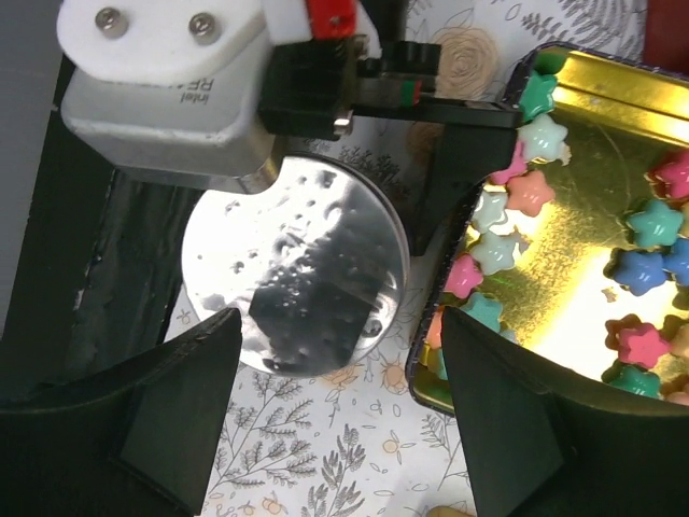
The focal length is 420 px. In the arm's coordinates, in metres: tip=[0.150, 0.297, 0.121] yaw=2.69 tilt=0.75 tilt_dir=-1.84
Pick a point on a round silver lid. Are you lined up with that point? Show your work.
Round silver lid: pixel (307, 255)
Going straight down, the gripper lands at: (343, 313)
Error right in the picture: about -0.013 m
Error up in the picture: about 0.022 m
Picture right, in the arm's axes = (cos(yaw), sin(yaw)) = (cos(2.69), sin(2.69)) = (-0.900, 0.436)
Picture up, in the arm's axes = (-sin(yaw), cos(yaw)) = (-0.436, -0.900)
Move = error right * picture right + error up * picture up = -0.013 * (-0.900, 0.436) + 0.022 * (-0.436, -0.900) = (0.002, -0.025) m
Target = tip + move = (0.150, 0.297) + (0.002, -0.025) = (0.152, 0.272) m
Length of the move = sqrt(0.002^2 + (-0.025)^2) = 0.025 m
Lined up (within 0.02 m)? 0.025 >= 0.02, so no
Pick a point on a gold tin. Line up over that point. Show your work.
Gold tin: pixel (622, 112)
Going straight down, the gripper lands at: (343, 313)
Error right in the picture: about 0.126 m
Error up in the picture: about 0.087 m
Picture right, in the arm's axes = (cos(yaw), sin(yaw)) = (cos(2.69), sin(2.69)) = (-0.900, 0.436)
Picture up, in the arm's axes = (-sin(yaw), cos(yaw)) = (-0.436, -0.900)
Move = error right * picture right + error up * picture up = 0.126 * (-0.900, 0.436) + 0.087 * (-0.436, -0.900) = (-0.151, -0.023) m
Target = tip + move = (0.150, 0.297) + (-0.151, -0.023) = (-0.001, 0.274) m
Length of the move = sqrt((-0.151)^2 + (-0.023)^2) = 0.153 m
Lined up already (within 0.02 m)? 0.153 >= 0.02, so no
